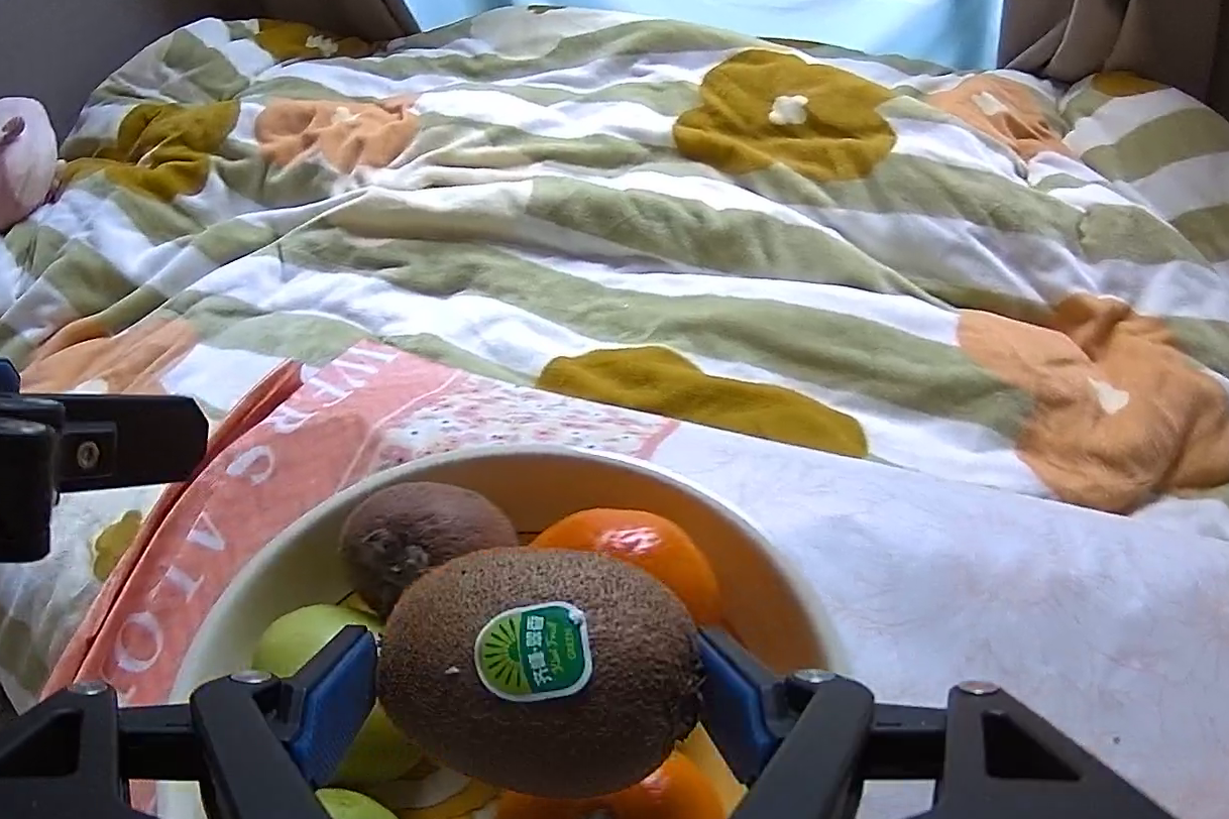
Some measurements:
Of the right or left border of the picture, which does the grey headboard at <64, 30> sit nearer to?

left

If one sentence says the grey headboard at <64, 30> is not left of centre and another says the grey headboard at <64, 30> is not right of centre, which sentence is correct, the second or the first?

the second

